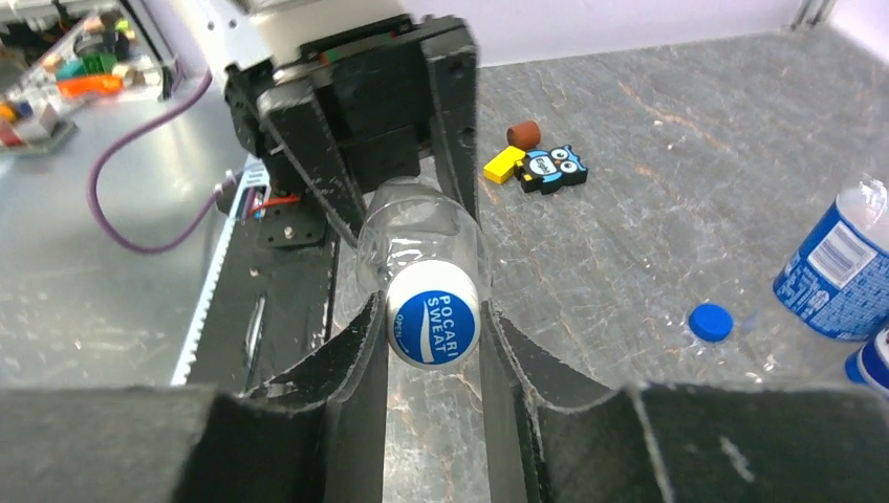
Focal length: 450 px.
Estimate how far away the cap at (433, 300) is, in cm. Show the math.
True size ≈ 3.4 cm
Edge pixels: (433, 260), (433, 369)
Apparent size = 369 − 260 = 109 px
Depth = focal length × true size / apparent size = 450 × 3.4 / 109 = 14.0 cm
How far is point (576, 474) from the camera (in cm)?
4.8
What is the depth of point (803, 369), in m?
0.336
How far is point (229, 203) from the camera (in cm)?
52.0
